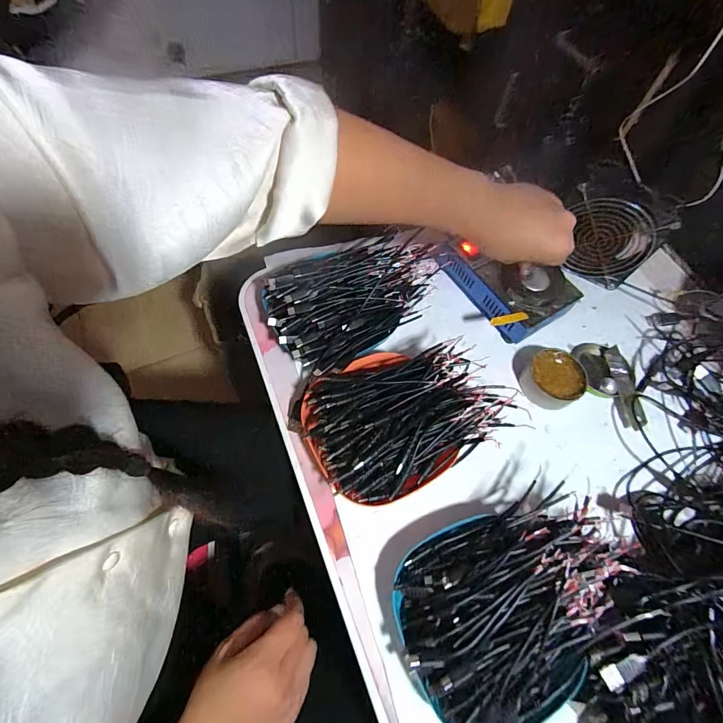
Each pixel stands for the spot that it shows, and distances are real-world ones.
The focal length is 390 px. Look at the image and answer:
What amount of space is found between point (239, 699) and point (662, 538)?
37.4 cm

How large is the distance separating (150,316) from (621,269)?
1037 mm

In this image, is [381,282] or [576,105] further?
[576,105]

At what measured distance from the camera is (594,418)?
0.430 m

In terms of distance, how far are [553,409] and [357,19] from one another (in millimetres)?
911

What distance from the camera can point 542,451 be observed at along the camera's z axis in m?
0.407

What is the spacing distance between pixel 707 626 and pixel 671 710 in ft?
0.211

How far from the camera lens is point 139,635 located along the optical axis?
0.875 feet

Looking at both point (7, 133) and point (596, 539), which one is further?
point (596, 539)

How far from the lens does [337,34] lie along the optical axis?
858mm

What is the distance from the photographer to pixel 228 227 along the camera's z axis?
26.0 cm

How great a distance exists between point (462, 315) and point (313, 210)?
25.3 centimetres

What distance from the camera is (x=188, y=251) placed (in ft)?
0.823

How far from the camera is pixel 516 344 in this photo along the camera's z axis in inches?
18.16

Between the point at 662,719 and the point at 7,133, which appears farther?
the point at 662,719

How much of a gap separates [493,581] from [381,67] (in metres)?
0.965

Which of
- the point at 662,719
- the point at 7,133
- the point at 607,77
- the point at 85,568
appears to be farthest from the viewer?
the point at 607,77

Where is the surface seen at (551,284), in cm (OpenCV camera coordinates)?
(21.2, -8.5, 43.2)

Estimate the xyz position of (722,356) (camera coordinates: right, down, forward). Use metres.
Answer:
(0.417, -0.006, 0.449)

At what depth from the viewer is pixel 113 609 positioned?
24.5 cm

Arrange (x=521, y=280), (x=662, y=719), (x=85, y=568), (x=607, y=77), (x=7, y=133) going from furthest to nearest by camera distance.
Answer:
(x=607, y=77) → (x=521, y=280) → (x=662, y=719) → (x=85, y=568) → (x=7, y=133)

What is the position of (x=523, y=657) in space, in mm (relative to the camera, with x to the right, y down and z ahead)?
(119, 218, 286)

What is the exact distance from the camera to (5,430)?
0.192 meters
